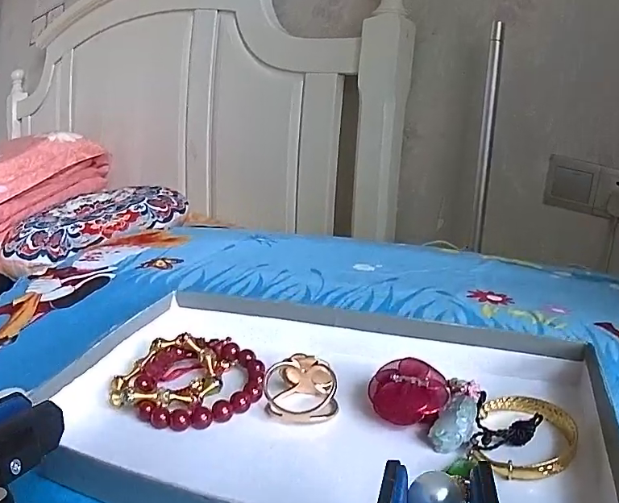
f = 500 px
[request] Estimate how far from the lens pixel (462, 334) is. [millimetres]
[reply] 289
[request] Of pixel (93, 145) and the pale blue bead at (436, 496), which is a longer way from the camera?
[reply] pixel (93, 145)
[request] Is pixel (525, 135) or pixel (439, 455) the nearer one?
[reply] pixel (439, 455)
